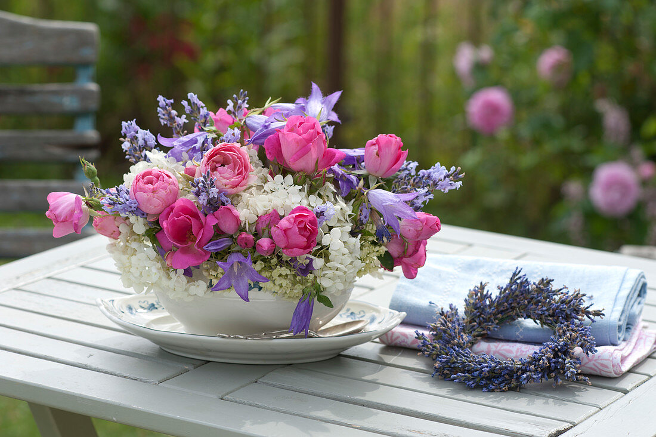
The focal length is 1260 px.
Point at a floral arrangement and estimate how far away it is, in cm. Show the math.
Pixel: (259, 205)
Edge pixels: (49, 202), (459, 185)
Size in pixels = sqrt((459 - 49)**2 + (202 - 185)**2) = 410 px
Real size ~ 32.6 cm
Depth = focal length * real size / size in pixels = 1260 * 32.6 / 410 = 100.2 cm
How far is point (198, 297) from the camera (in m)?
1.022
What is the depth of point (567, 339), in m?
1.030
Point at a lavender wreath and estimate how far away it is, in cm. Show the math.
Pixel: (500, 313)
Edge pixels: (421, 350), (603, 314)
Size in pixels = sqrt((603 - 421)**2 + (350 - 314)**2) = 186 px
Real size ~ 15.5 cm
Depth = focal length * real size / size in pixels = 1260 * 15.5 / 186 = 105.0 cm
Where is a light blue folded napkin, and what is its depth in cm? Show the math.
Pixel: (498, 272)
Edge pixels: (398, 286), (643, 299)
Size in pixels = sqrt((643 - 398)**2 + (299 - 286)**2) = 245 px
Real size ~ 22.6 cm
Depth = focal length * real size / size in pixels = 1260 * 22.6 / 245 = 116.2 cm
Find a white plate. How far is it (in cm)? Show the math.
Pixel: (236, 350)
Edge pixels: (102, 313), (391, 328)
Size in pixels = sqrt((391 - 102)**2 + (328 - 313)**2) = 289 px
Real size ~ 24.2 cm
Depth = focal length * real size / size in pixels = 1260 * 24.2 / 289 = 105.5 cm
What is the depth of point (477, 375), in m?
1.030
